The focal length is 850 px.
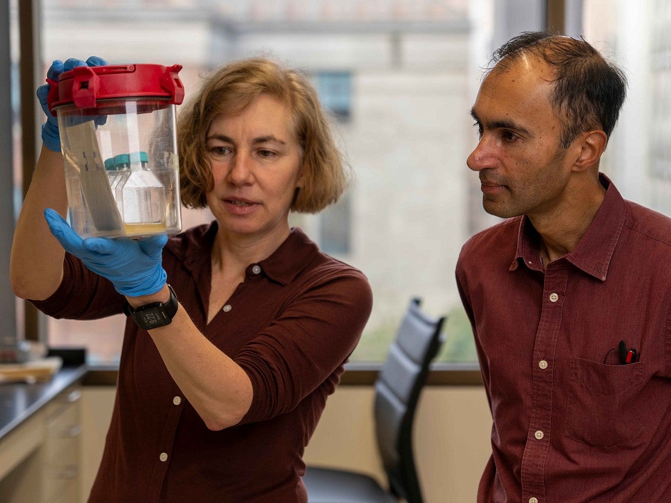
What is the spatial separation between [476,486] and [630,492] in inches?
65.3

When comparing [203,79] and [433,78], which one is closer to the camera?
[203,79]

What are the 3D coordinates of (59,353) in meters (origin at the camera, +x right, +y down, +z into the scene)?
(-0.92, 0.34, 2.88)

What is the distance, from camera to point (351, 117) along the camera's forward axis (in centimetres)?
302

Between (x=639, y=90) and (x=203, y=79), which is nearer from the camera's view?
(x=203, y=79)

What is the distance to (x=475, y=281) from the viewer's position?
1.43 m

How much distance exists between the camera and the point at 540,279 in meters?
1.35

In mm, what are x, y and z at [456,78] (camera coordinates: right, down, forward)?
(423, -607, 2964)

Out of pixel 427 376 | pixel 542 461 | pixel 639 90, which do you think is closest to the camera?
pixel 542 461

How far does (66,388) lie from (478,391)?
4.32 ft

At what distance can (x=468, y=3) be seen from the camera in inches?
116

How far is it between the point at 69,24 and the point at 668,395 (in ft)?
7.91

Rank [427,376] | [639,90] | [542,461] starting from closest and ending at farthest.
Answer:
[542,461] < [427,376] < [639,90]

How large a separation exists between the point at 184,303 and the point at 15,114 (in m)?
1.69

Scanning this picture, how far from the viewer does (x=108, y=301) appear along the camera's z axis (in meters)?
1.41

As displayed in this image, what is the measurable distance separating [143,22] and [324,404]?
195cm

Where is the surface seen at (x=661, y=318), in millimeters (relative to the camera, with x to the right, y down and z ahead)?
(479, 98, 1236)

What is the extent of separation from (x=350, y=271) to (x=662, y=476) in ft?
1.87

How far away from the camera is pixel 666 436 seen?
125cm

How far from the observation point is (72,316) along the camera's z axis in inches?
55.1

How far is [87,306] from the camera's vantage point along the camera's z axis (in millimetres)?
1389

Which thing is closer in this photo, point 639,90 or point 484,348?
point 484,348

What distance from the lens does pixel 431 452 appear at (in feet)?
9.34
